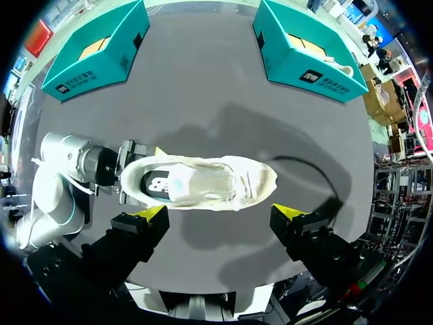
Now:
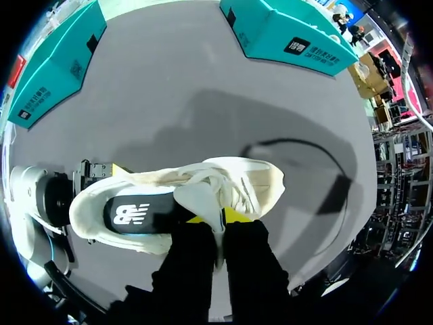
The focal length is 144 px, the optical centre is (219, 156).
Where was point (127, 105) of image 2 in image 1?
[170, 104]
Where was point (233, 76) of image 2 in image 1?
[254, 96]
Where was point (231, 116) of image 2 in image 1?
[248, 127]
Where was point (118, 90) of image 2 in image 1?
[162, 90]
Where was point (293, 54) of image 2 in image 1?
[307, 82]
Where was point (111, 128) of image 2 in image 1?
[155, 119]
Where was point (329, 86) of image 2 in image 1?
[337, 112]
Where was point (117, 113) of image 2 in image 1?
[161, 108]
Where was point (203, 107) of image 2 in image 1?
[229, 118]
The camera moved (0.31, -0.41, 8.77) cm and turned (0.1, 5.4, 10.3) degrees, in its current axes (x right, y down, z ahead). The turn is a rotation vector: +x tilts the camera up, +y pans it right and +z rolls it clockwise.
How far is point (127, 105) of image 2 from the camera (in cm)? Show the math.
Same point in image 1: (170, 104)
Lens distortion: too large to triangulate
Depth by eye: about 21.0 cm
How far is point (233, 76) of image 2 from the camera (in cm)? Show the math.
Same point in image 1: (254, 96)
Lens distortion: too large to triangulate
Depth by eye: about 25.2 cm
